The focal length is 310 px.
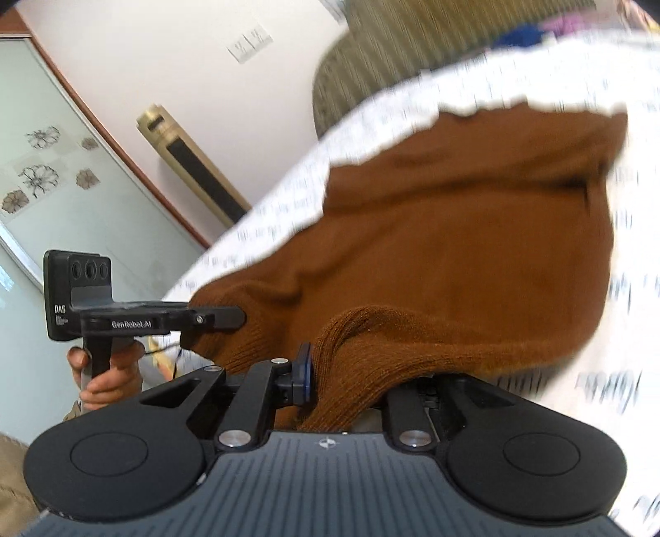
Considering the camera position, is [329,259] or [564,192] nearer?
[564,192]

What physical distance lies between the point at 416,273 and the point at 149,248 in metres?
1.093

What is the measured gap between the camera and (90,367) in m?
0.196

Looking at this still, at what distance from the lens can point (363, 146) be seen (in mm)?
589

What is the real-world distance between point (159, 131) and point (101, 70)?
23.72 inches

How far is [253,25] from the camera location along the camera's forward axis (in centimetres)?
93.4

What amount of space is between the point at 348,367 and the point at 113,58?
5.268 feet

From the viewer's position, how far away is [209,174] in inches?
41.15

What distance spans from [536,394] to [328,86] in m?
1.269

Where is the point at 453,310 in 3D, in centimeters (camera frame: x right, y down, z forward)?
(9.6, 2.6, 21.6)

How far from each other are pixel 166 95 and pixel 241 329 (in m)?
1.301

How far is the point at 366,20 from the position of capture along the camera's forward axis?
0.931 metres

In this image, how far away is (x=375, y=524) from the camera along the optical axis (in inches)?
1.38

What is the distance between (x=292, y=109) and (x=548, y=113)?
42.22 inches

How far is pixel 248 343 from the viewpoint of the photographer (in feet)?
0.759

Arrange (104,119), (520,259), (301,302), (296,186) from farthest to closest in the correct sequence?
1. (104,119)
2. (296,186)
3. (301,302)
4. (520,259)

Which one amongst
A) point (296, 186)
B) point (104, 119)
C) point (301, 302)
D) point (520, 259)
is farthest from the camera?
point (104, 119)

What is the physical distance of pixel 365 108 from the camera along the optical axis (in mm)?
784

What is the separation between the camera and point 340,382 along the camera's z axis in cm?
8.9

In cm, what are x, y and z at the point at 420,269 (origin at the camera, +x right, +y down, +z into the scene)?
(8.5, -0.6, 26.9)

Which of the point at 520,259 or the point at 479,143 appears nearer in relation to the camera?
the point at 520,259

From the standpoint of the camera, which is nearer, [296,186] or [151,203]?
[296,186]

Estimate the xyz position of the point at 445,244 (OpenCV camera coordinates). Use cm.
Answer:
(11.1, -2.9, 27.0)
